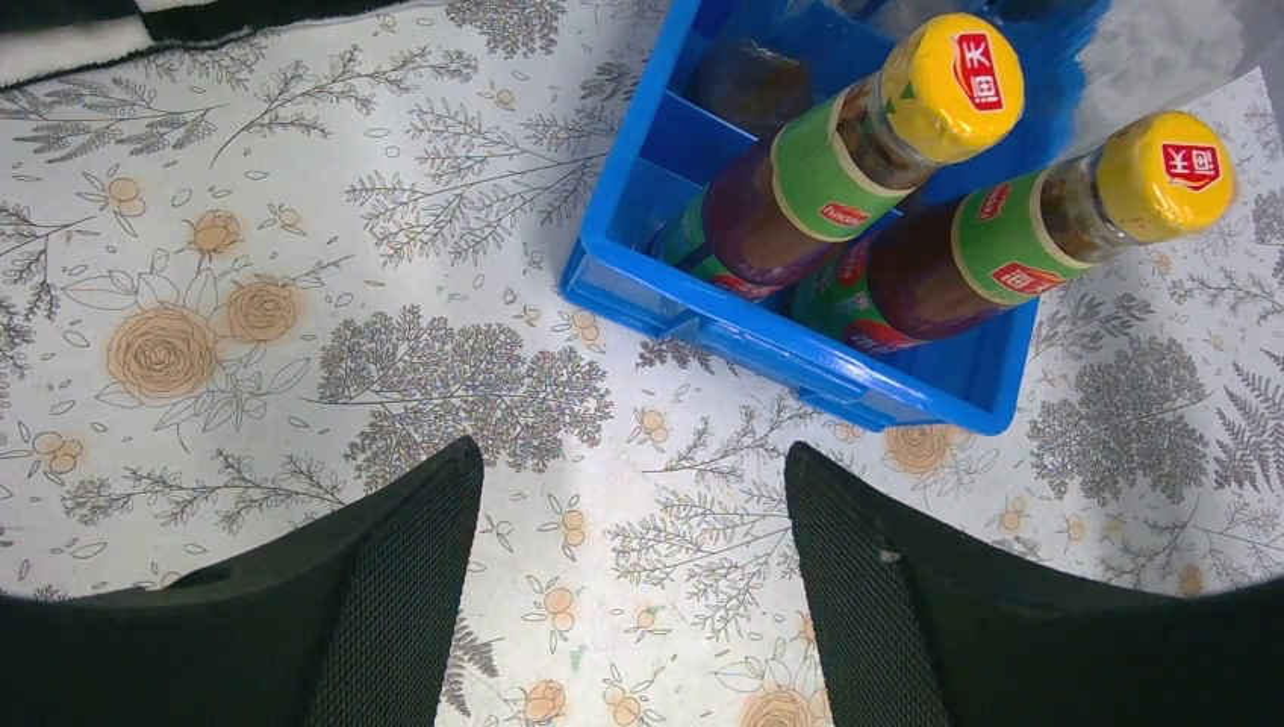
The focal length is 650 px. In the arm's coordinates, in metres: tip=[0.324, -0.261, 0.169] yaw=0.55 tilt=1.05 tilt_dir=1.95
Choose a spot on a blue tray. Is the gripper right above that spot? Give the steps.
Blue tray: pixel (719, 321)
Spot straight below the gripper: (540, 462)
Error right in the image ≈ 0.056 m
Error up in the image ≈ 0.053 m
Image right, in the arm's axes = (cos(yaw), sin(yaw)) = (cos(0.55), sin(0.55)) = (0.853, 0.523)
Image up, in the arm's axes = (-sin(yaw), cos(yaw)) = (-0.523, 0.853)
Move = error right * image right + error up * image up = 0.056 * (0.853, 0.523) + 0.053 * (-0.523, 0.853) = (0.020, 0.074) m
New position = tip + move = (0.324, -0.261) + (0.020, 0.074) = (0.344, -0.187) m
Length of the move = sqrt(0.020^2 + 0.074^2) = 0.077 m
Lined up (within 0.02 m)? 0.077 >= 0.02, so no
